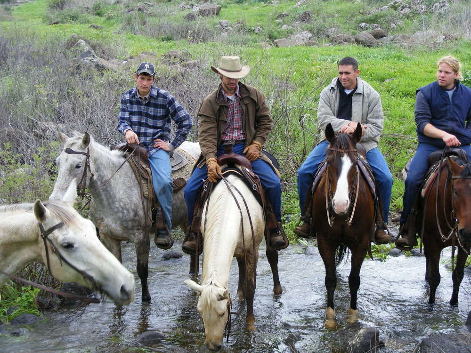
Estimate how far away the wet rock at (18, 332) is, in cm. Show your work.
Endpoints: (10, 332), (26, 332)
Actual size ≈ 17.9 cm
Size in the image = 26 − 10 = 16 px
Focal length ≈ 430 px
Distance from the camera = focal length × actual size / size in the image = 430 × 17.9 / 16 = 481.1 cm
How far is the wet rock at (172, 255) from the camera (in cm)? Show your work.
Endpoints: (161, 257), (183, 254)
Actual size ≈ 35.5 cm
Size in the image = √((183 − 161)² + (257 − 254)²) = 22 px
Distance from the camera = focal length × actual size / size in the image = 430 × 35.5 / 22 = 693.9 cm
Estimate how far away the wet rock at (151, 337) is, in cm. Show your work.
Endpoints: (138, 341), (162, 334)
Actual size ≈ 26.2 cm
Size in the image = √((162 − 138)² + (341 − 334)²) = 25 px
Distance from the camera = focal length × actual size / size in the image = 430 × 26.2 / 25 = 450.6 cm
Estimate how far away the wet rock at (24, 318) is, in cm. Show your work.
Endpoints: (11, 320), (38, 319)
Actual size ≈ 30.2 cm
Size in the image = √((38 − 11)² + (320 − 319)²) = 27 px
Distance from the camera = focal length × actual size / size in the image = 430 × 30.2 / 27 = 481.0 cm
